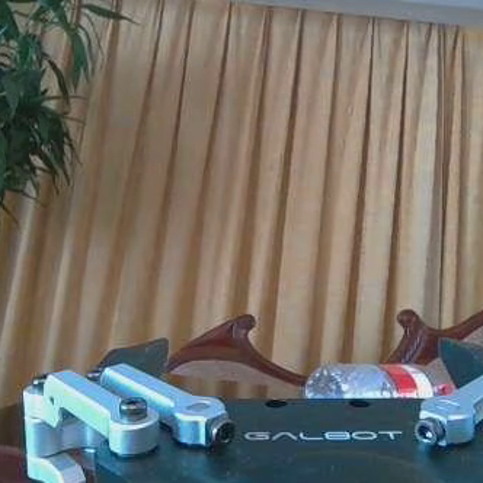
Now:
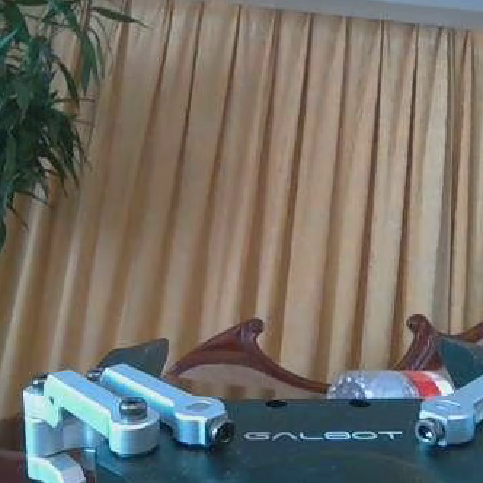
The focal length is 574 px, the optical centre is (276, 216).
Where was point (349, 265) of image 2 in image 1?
[341, 261]
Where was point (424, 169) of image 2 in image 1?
[414, 165]
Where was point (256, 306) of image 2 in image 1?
[248, 302]
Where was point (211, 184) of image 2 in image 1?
[203, 180]
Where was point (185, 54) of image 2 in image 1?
[176, 51]
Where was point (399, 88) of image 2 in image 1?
[390, 84]
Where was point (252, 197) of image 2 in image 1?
[244, 193]
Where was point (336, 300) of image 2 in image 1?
[328, 296]
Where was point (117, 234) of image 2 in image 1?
[109, 232]
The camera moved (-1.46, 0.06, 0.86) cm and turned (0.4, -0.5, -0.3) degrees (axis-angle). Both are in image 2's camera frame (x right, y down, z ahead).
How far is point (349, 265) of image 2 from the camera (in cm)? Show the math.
Match in image 1: (341, 261)
Lens distortion: small
Corrected for the turn = (341, 261) rotated by (-0.4, 0.5, 0.3) degrees = (346, 265)
Disparity in x = 346 - 349 = -3 px, too small to triangulate
Depth ≈ 248.0 cm
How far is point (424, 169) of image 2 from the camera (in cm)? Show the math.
Match in image 1: (414, 165)
Lens distortion: small
Corrected for the turn = (414, 165) rotated by (-0.4, 0.5, 0.3) degrees = (419, 170)
Disparity in x = 419 - 424 = -5 px, too small to triangulate
Depth ≈ 252.7 cm
